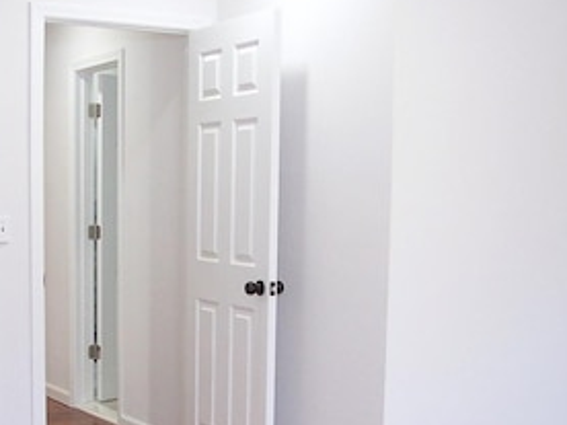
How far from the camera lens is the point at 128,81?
18.4 ft

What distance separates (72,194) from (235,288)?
7.01 feet

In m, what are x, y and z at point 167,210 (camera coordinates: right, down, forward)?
(-0.61, -0.01, 5.27)

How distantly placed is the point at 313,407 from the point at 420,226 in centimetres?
89

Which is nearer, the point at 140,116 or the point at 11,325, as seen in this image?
the point at 11,325

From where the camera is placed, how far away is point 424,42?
3.89 meters

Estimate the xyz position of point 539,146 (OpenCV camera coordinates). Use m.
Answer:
(1.05, -0.26, 4.21)

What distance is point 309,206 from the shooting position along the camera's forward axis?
422cm

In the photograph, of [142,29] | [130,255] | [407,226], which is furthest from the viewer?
[130,255]

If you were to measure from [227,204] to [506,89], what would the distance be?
4.12 feet

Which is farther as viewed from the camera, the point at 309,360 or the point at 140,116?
the point at 140,116

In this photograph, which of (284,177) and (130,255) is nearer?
(284,177)

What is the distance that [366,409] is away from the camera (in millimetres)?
3871

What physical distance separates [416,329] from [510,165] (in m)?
0.80

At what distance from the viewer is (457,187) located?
3.98m

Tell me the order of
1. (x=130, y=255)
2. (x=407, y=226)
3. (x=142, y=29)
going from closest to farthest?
(x=407, y=226)
(x=142, y=29)
(x=130, y=255)

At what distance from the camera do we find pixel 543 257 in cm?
422

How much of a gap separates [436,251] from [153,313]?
199 cm

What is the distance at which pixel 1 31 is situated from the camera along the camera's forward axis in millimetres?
4327

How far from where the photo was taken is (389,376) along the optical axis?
3.80m

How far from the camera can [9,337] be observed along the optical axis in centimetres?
431

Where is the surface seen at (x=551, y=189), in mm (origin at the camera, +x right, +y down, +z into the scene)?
(1112, -90, 4245)

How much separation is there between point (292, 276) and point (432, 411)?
831 mm
